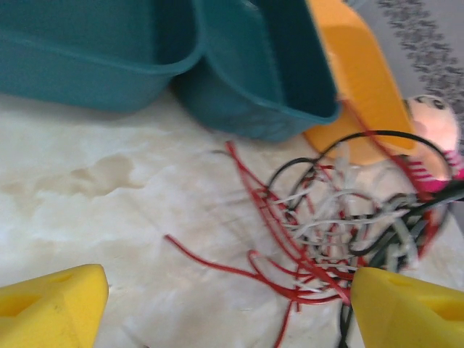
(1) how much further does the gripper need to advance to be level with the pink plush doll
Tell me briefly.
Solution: Approx. 33.0 centimetres.
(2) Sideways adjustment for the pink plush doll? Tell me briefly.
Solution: For the pink plush doll: 29.1 centimetres to the right.
